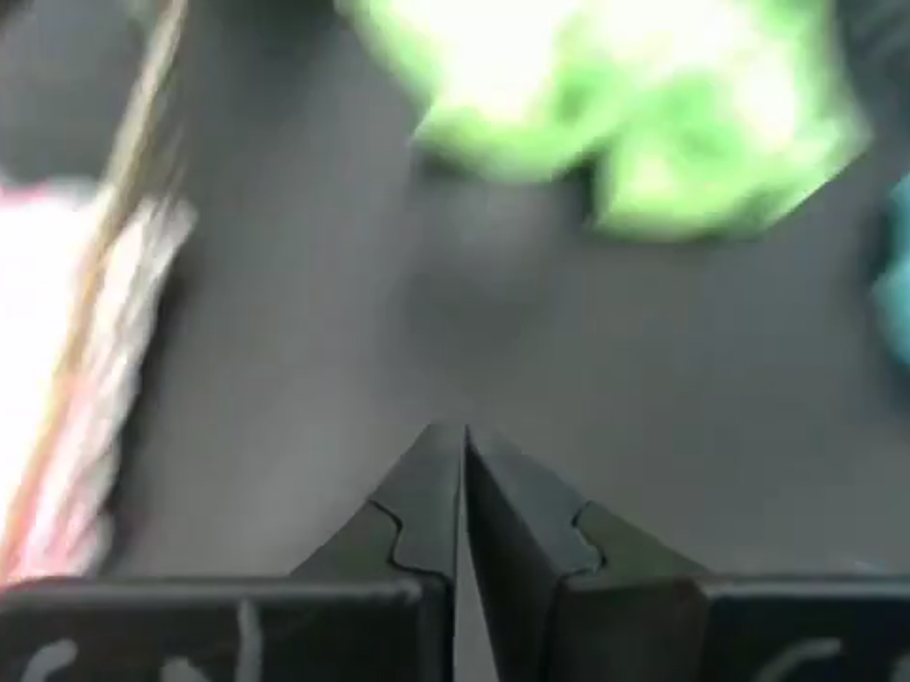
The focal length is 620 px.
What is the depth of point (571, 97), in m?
0.32
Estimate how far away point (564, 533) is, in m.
0.07
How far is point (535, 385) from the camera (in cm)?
28.0
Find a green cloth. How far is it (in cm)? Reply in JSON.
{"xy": [679, 93], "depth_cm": 30.7}
